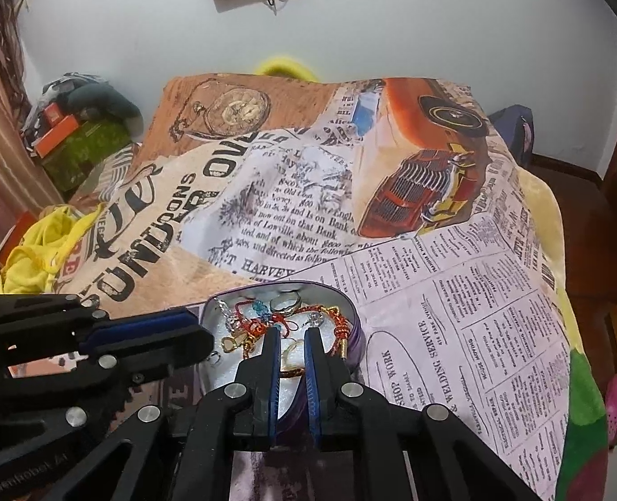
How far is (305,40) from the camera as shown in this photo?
38.82 inches

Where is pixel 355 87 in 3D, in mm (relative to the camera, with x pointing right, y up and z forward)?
(129, 431, 630)

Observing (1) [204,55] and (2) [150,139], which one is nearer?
(2) [150,139]

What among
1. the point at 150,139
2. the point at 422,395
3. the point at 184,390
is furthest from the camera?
the point at 150,139

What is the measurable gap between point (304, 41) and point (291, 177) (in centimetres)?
113.1

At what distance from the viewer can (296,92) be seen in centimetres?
58.1

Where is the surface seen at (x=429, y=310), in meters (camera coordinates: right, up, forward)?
(0.083, -0.039, 0.172)

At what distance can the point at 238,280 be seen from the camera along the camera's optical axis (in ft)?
0.737

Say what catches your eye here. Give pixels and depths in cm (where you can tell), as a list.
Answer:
- purple oval tin [352,340]: 13.9 cm
- newspaper-and-vintage-car print blanket [430,286]: 18.3 cm
- red-orange beaded bracelet [332,320]
- gold ring [291,347]

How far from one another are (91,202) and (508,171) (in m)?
1.149

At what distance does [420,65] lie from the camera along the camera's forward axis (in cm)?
98.2

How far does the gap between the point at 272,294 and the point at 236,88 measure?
0.502m

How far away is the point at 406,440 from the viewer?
6.1cm

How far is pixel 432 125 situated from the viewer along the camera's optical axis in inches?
16.95

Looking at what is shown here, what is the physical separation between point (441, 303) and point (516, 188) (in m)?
0.235

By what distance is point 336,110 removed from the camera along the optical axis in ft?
1.781

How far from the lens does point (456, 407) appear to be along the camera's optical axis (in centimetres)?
12.5

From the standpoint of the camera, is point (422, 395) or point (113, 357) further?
point (422, 395)
